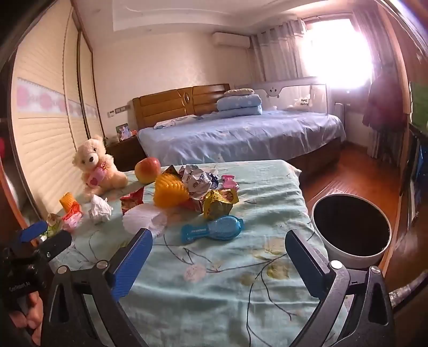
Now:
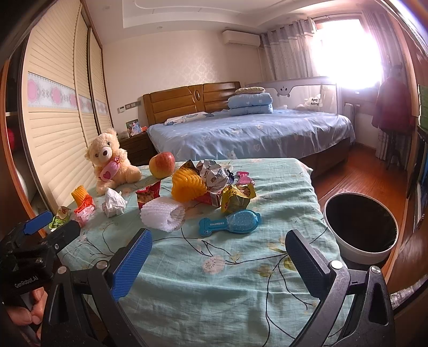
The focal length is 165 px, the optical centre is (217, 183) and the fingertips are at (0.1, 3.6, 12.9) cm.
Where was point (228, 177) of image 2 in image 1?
[211, 182]
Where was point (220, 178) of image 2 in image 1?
[203, 183]
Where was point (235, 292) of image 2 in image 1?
[216, 302]
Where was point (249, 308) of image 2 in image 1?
[230, 318]
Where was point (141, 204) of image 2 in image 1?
[124, 211]
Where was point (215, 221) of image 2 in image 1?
[197, 228]
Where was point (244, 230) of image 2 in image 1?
[226, 236]
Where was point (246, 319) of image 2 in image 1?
[227, 329]
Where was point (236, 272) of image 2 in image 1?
[216, 281]
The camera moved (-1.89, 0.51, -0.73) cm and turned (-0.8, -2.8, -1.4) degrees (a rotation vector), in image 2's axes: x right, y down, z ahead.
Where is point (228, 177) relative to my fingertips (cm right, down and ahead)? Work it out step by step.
Same point in image 1: (211, 182)
Lens distortion: small
With the camera's turn undone = (211, 182) rotated by (0.8, 2.8, 1.4) degrees = (219, 180)
Disparity in x = 219 − 228 = -9 px, too small to triangulate
Depth by eye ≈ 34.9 cm
Right of the camera = (x − centre x) × depth / focal length = (228 − 217) × 34.9 / 165 = 2.3 cm
Down from the camera = (y − centre y) × depth / focal length = (177 − 183) × 34.9 / 165 = -1.3 cm
Offset = (right, down, depth) − fingertips = (2.3, -1.3, 34.9) − (0.1, 3.6, 12.9) = (2.2, -4.9, 22.0) cm
If I closed now, would that point be between the fingertips? no
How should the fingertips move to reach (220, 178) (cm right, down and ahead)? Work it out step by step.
Same point in image 1: (203, 183)
Lens distortion: small
With the camera's turn undone = (203, 183) rotated by (0.8, 2.8, 1.4) degrees = (211, 180)
Disparity in x = 211 − 220 = -9 px, too small to triangulate
Depth by eye ≈ 33.5 cm
Right of the camera = (x − centre x) × depth / focal length = (220 − 217) × 33.5 / 165 = 0.6 cm
Down from the camera = (y − centre y) × depth / focal length = (178 − 183) × 33.5 / 165 = -1.0 cm
Offset = (right, down, depth) − fingertips = (0.6, -1.0, 33.5) − (0.1, 3.6, 12.9) = (0.5, -4.6, 20.6) cm
If I closed now, would that point be between the fingertips? no
